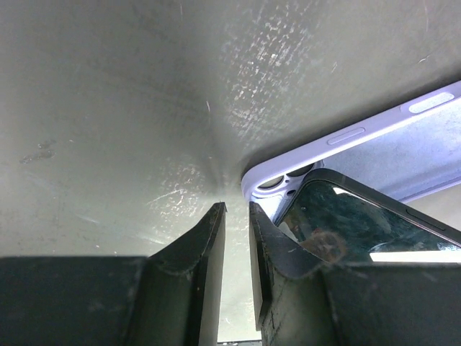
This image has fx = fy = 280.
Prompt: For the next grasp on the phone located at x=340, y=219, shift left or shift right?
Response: right

